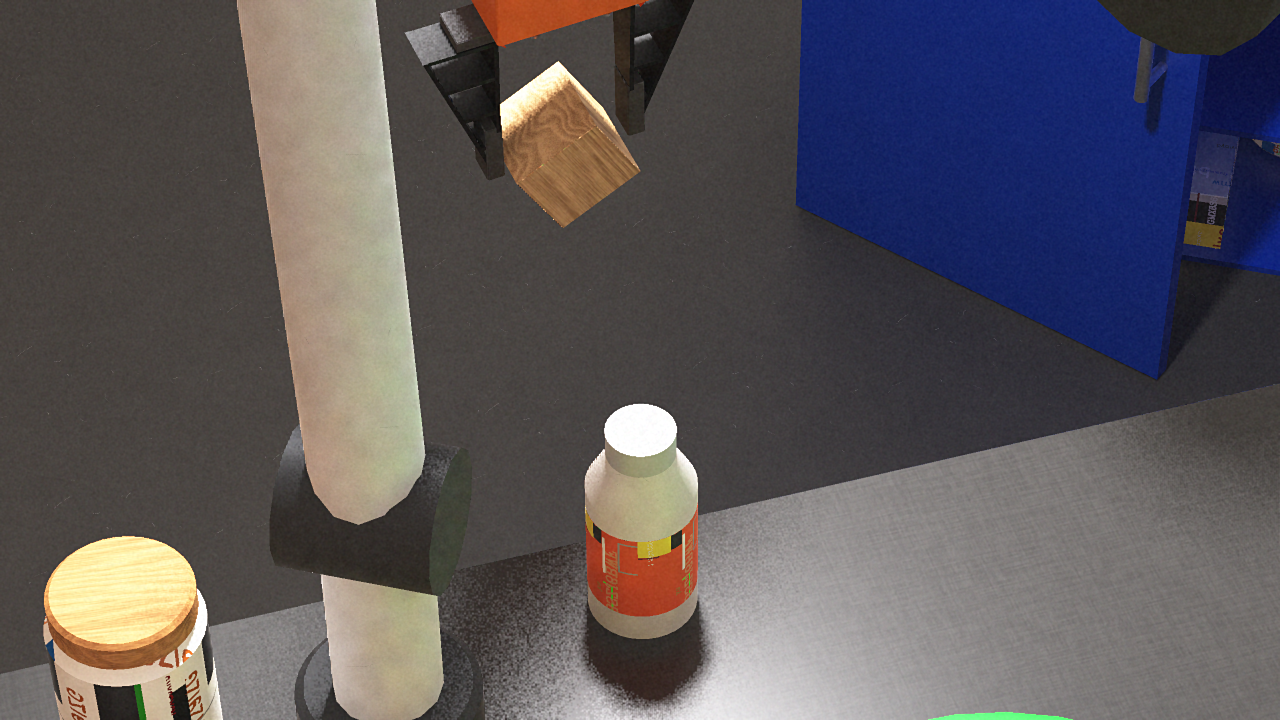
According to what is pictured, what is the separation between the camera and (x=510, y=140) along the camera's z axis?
160.8 cm

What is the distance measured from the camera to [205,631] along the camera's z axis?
138.4 centimetres

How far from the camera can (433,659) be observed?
1.442 metres

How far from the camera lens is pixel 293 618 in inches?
60.63

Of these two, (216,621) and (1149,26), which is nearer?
(1149,26)

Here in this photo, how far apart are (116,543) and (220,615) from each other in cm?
126.1

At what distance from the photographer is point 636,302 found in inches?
112.97

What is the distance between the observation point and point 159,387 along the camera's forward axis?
2807 mm

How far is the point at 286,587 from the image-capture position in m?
2.658

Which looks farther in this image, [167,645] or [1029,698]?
[1029,698]

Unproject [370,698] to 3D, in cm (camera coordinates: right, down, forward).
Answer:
(-11.0, 13.8, 144.1)

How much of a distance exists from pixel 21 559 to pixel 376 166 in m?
1.515

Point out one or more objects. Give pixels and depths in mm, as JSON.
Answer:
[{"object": "block", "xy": [562, 146], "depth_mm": 1593}]

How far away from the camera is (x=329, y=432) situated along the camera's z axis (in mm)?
1325

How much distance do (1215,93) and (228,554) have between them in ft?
2.829

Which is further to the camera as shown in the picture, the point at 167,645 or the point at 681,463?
the point at 681,463

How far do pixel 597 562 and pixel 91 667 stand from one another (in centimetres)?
24.3

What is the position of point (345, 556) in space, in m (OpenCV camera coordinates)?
(-0.114, 0.076, 1.371)
